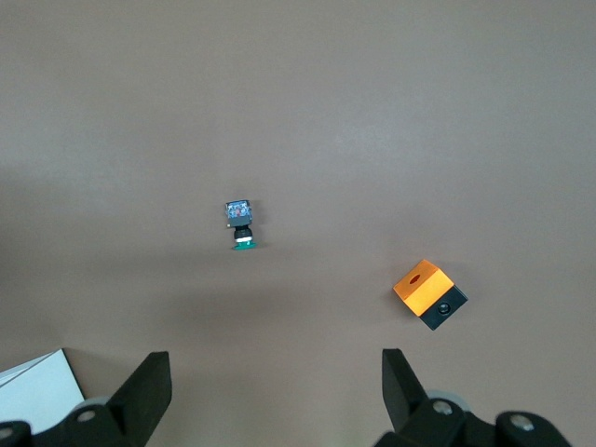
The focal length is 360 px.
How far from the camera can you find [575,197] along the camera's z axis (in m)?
0.58

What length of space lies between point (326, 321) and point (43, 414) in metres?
0.46

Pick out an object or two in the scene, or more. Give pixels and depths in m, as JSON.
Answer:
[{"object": "green-capped button", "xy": [241, 224], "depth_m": 0.575}, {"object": "orange cube", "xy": [428, 291], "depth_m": 0.529}]

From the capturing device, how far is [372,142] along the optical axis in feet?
1.91

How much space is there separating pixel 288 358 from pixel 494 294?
0.37 meters

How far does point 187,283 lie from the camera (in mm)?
616

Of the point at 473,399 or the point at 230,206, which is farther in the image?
the point at 473,399

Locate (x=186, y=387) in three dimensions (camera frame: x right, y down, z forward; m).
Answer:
(-0.202, 0.291, 0.639)

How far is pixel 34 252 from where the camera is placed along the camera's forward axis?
61.8cm

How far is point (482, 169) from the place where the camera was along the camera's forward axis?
22.82 inches

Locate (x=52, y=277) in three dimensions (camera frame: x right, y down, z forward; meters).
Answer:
(-0.431, 0.092, 0.622)

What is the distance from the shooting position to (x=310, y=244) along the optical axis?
60.3 cm

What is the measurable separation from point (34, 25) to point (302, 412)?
0.79m

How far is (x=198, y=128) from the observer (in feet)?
1.92

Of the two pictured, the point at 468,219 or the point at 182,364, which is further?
the point at 182,364

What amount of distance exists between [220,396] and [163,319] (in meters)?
0.17

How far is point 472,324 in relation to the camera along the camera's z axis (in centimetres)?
61.0
